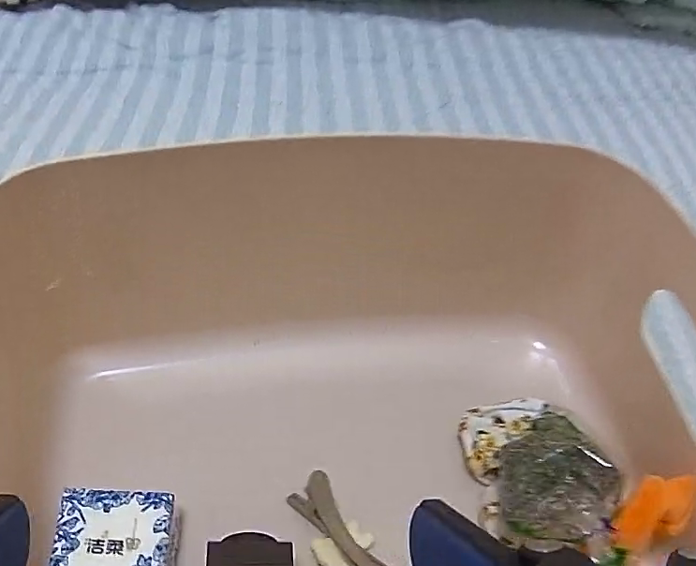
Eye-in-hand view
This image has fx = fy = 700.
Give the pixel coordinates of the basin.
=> column 409, row 216
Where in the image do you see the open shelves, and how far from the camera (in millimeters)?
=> Not visible
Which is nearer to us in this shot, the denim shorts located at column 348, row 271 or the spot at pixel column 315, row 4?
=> Can't see any denim shorts
